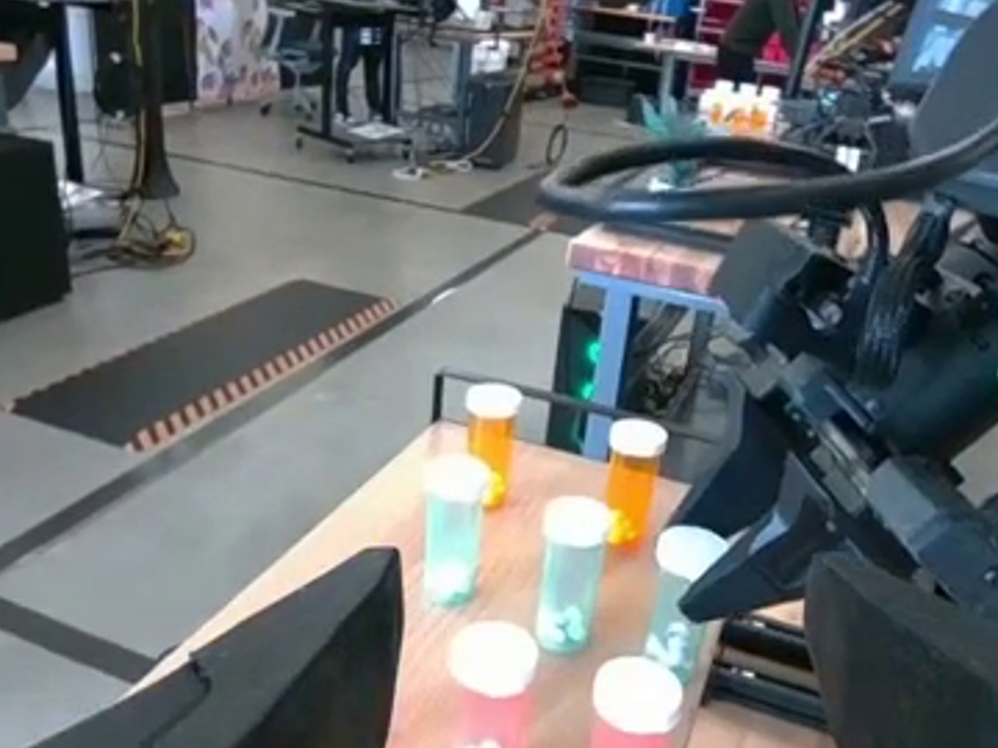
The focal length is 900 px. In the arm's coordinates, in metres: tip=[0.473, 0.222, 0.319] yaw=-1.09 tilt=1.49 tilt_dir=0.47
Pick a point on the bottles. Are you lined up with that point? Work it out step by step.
Bottles: at (569, 572)
Where the gripper would land if it went straight down: below the picture
Gap right in the picture ≈ 0.012 m
Gap up in the picture ≈ 0.218 m
Picture right, in the arm's axes = (cos(yaw), sin(yaw)) = (cos(-1.09), sin(-1.09)) = (0.462, -0.887)
Picture up, in the arm's axes = (-sin(yaw), cos(yaw)) = (0.887, 0.462)
Move = gap right * picture right + gap up * picture up = 0.012 * (0.462, -0.887) + 0.218 * (0.887, 0.462) = (0.199, 0.090) m
Target = tip + move = (0.473, 0.222) + (0.199, 0.090) = (0.672, 0.312) m
Length of the move = sqrt(0.199^2 + 0.090^2) = 0.218 m
Lined up (within 0.02 m)? 0.218 >= 0.02, so no
